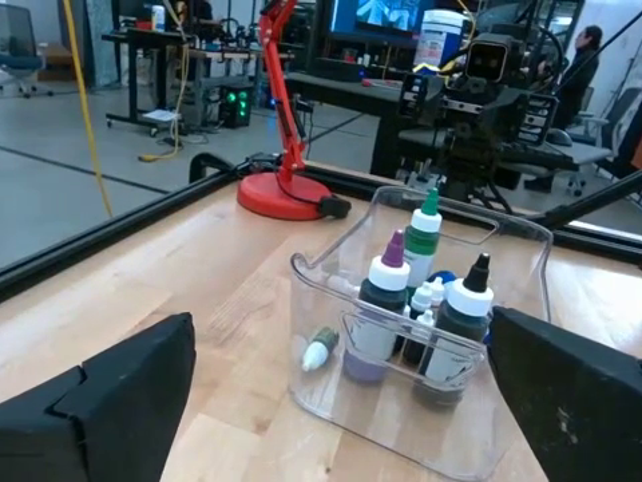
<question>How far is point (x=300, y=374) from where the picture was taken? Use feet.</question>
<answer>~1.0 feet</answer>
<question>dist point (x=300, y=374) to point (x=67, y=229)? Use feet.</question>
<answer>~6.9 feet</answer>
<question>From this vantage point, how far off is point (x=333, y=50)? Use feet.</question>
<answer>~4.1 feet</answer>
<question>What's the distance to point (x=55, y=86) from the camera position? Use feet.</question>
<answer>~14.8 feet</answer>
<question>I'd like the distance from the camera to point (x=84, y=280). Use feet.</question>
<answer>~1.3 feet</answer>
